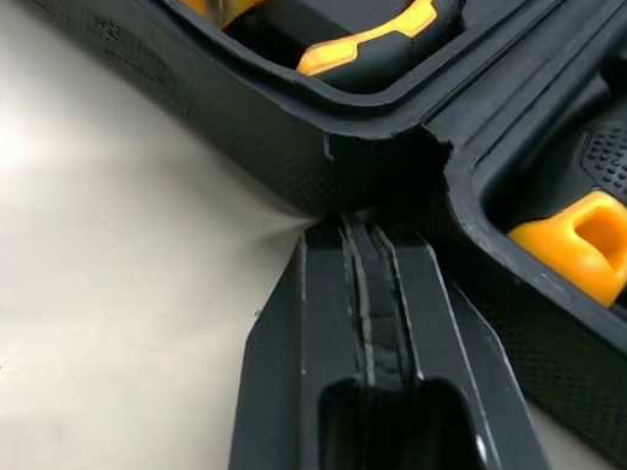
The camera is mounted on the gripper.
Question: How far is point [358, 307] from me, looking through this camera?
Answer: 6.2 cm.

Question: How far is point [189, 452] from me, looking through this camera?
Answer: 7.8 cm.

Question: How far is point [491, 261] from me, looking through this camera?
Answer: 6.6 cm.

